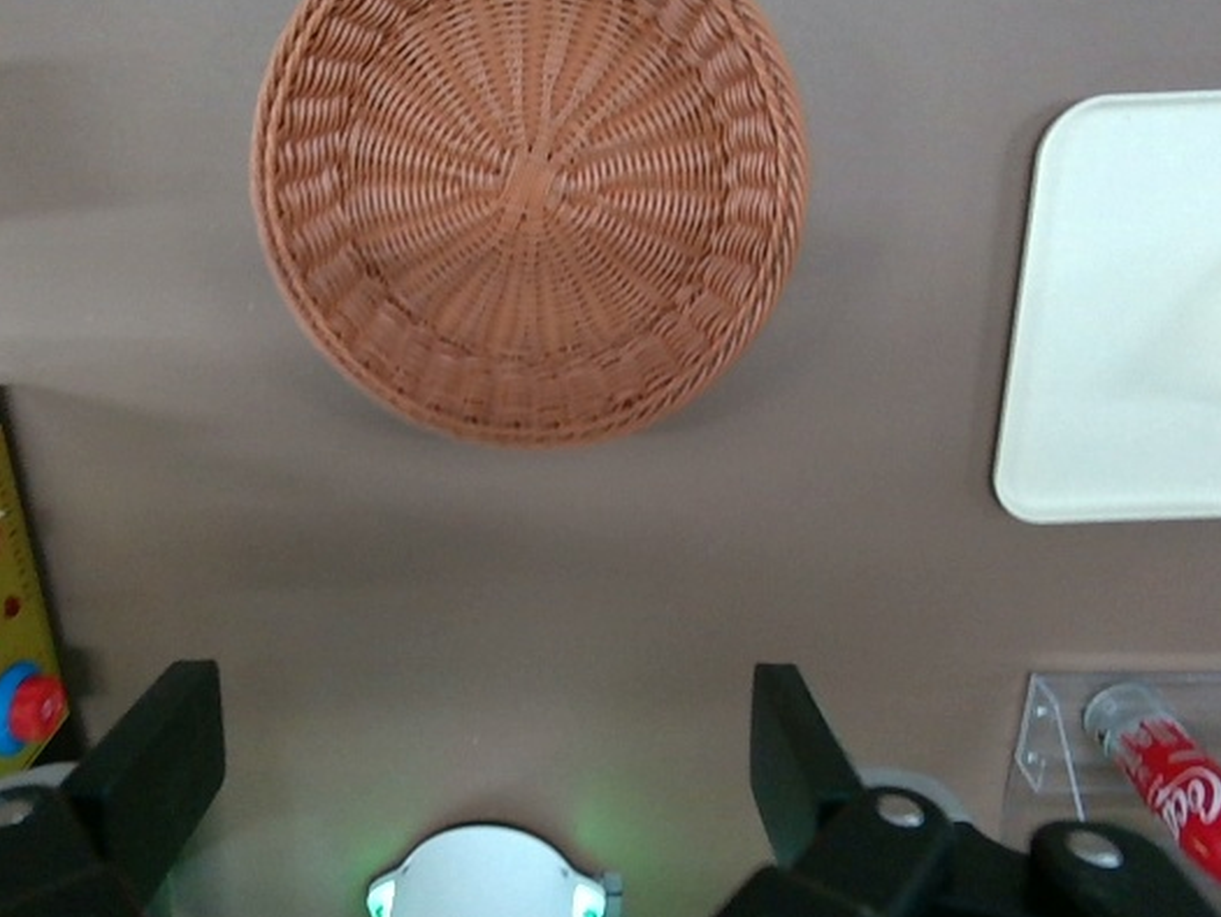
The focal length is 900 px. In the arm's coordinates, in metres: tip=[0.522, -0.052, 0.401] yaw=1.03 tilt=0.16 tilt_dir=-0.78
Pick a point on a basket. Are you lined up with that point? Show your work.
Basket: pixel (532, 156)
Going straight down, the gripper lands at: (560, 266)
Offset right in the image ~ -0.015 m
Offset up in the image ~ 0.064 m
Image right, in the arm's axes = (cos(yaw), sin(yaw)) = (cos(1.03), sin(1.03)) = (0.515, 0.857)
Image up, in the arm's axes = (-sin(yaw), cos(yaw)) = (-0.857, 0.515)
Move = offset right * image right + offset up * image up = -0.015 * (0.515, 0.857) + 0.064 * (-0.857, 0.515) = (-0.063, 0.020) m
Target = tip + move = (0.522, -0.052) + (-0.063, 0.020) = (0.459, -0.032) m
Distance to move = sqrt((-0.063)**2 + 0.020**2) = 0.066 m
Lined up (within 0.02 m)? 0.066 >= 0.02, so no
